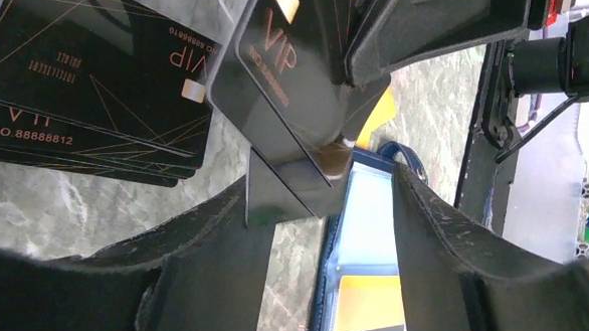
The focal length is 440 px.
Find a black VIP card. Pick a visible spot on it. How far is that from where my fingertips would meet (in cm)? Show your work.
Where the fingertips would meet: at (334, 173), depth ≈ 14.9 cm
Black VIP card: at (88, 61), depth ≈ 16.4 cm
Ahead = object depth − fingertip depth = 16.4 − 14.9 = 1.5 cm
Right of the fingertips ≈ -9.4 cm
Down from the fingertips ≈ -4.0 cm
Distance = √(ahead² + right² + down²) = √(1.5² + (-9.4)² + (-4.0)²) = 10.3 cm
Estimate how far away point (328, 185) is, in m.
0.158
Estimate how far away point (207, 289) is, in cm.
7.8
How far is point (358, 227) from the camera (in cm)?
28.4
